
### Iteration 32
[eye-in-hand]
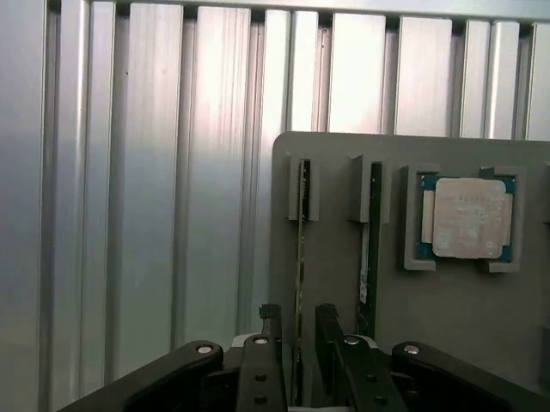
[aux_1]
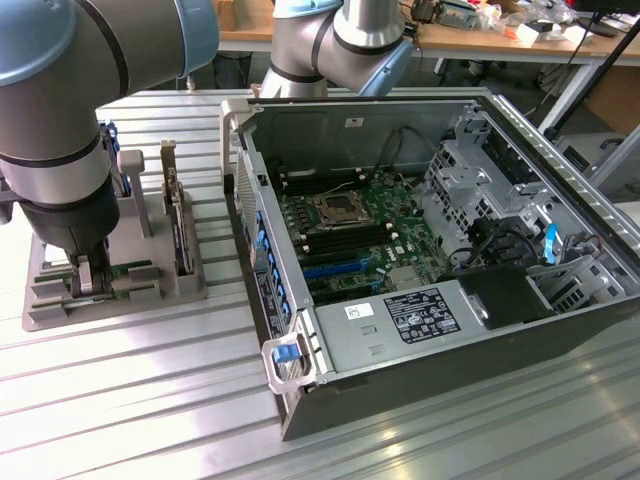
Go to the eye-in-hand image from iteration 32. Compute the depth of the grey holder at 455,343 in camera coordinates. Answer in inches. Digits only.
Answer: 7.7
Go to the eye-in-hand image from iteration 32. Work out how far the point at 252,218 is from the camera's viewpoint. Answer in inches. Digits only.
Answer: 7.9

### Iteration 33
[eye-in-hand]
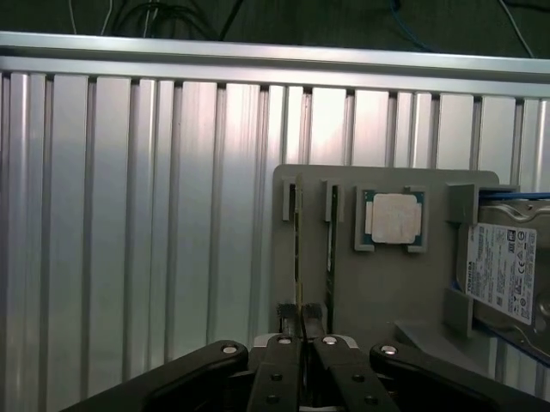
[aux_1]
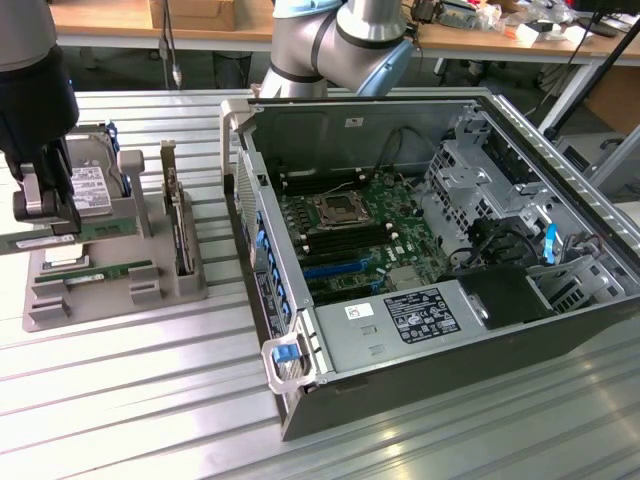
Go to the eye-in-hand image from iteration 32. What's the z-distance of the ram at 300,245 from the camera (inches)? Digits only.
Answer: 6.7
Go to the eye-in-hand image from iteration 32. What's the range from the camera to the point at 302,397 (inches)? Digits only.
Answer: 7.5
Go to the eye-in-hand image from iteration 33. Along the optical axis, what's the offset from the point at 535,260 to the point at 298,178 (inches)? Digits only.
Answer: 3.0
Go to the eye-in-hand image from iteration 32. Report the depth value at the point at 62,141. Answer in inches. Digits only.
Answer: 7.8
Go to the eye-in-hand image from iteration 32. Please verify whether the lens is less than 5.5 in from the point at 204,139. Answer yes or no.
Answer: no
